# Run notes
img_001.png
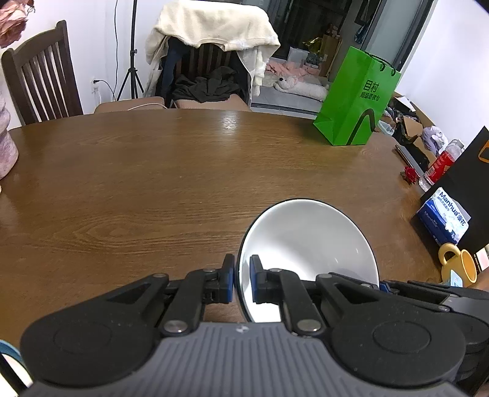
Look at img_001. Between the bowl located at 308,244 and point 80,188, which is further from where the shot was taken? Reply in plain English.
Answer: Point 80,188 lies farther out.
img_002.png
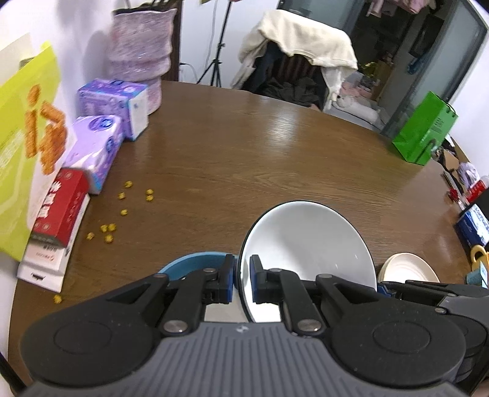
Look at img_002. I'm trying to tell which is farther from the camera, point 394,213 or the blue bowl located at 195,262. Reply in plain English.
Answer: Point 394,213, I'd say.
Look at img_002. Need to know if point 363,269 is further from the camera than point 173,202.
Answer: no
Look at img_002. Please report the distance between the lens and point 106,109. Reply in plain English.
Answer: 0.338 meters or so.
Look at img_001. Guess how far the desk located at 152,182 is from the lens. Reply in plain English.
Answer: Roughly 0.377 meters from the viewpoint.
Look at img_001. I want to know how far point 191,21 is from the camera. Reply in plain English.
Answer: 0.823 meters.
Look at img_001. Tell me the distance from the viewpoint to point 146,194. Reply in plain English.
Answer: Looks like 0.360 meters.
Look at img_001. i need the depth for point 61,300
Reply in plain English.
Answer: Estimated at 0.220 meters.
